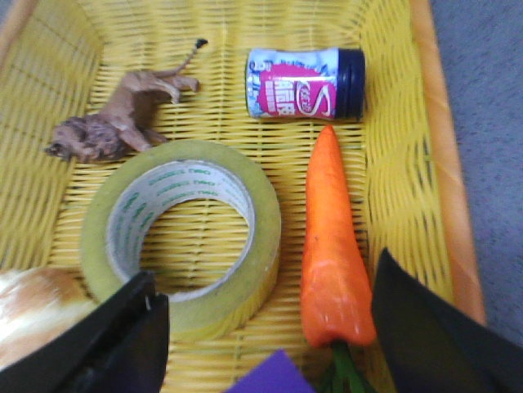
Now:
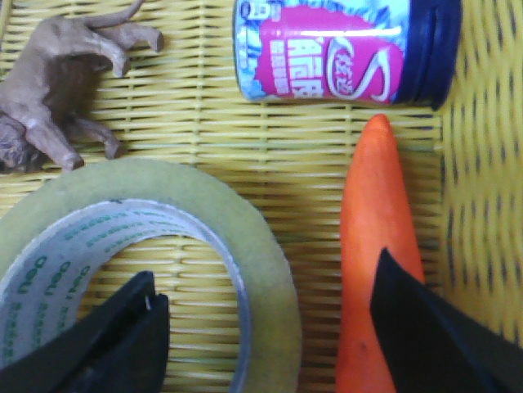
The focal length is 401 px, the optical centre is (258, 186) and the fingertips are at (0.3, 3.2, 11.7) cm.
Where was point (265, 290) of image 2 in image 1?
[262, 202]
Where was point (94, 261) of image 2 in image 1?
[156, 210]
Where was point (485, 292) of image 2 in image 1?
[385, 220]
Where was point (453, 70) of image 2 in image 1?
[363, 96]
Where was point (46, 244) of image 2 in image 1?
[140, 184]
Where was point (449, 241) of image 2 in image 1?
[368, 197]
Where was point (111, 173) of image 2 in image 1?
[177, 147]
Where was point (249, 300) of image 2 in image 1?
[253, 207]
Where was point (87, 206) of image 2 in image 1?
[164, 163]
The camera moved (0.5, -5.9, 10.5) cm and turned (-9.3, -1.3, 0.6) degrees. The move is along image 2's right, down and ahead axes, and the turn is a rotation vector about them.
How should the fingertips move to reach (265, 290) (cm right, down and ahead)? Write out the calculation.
Match in image 1: (262, 202)
Lens distortion: small
With the camera's turn undone = (262, 202) rotated by (9.3, 1.3, -0.6) degrees = (271, 137)
Parallax in y = 137 − 290 = -153 px
Pixels from centre = 137 − 186 = -49 px
Depth = (focal length × move down − pixels from centre × move ahead) / parallax = (401 × (-5.9) − (-49) × 10.5) / (-153) = (-2365.9 − (-514.5)) / (-153) = -1851.4 / (-153) = 12.1 cm
Right of the camera = (x − centre x) × depth / focal length = (265 − 258) × 12.1 / 401 = 0.2 cm
Down from the camera = (y − centre y) × depth / focal length = (290 − 186) × 12.1 / 401 = 3.1 cm
From the fingertips = (right, down, depth) − fingertips = (0.2, 3.1, 12.1) − (0.3, 3.2, 11.7) = (-0.1, -0.1, 0.4) cm
Would closing now pinch that exact spot? maybe
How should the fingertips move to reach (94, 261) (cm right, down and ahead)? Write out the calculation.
Match in image 1: (156, 210)
Lens distortion: small
With the camera's turn undone = (156, 210) rotated by (9.3, 1.3, -0.6) degrees = (165, 146)
Parallax in y = 146 − 261 = -115 px
Pixels from centre = 146 − 186 = -40 px
Depth = (focal length × move down − pixels from centre × move ahead) / parallax = (401 × (-5.9) − (-40) × 10.5) / (-115) = (-2365.9 − (-420)) / (-115) = -1945.9 / (-115) = 16.9 cm
Right of the camera = (x − centre x) × depth / focal length = (94 − 258) × 16.9 / 401 = -6.9 cm
Down from the camera = (y − centre y) × depth / focal length = (261 − 186) × 16.9 / 401 = 3.2 cm
From the fingertips = (right, down, depth) − fingertips = (-6.9, 3.2, 16.9) − (0.3, 3.2, 11.7) = (-7.2, 0.0, 5.2) cm
Would closing now pinch that exact spot? no
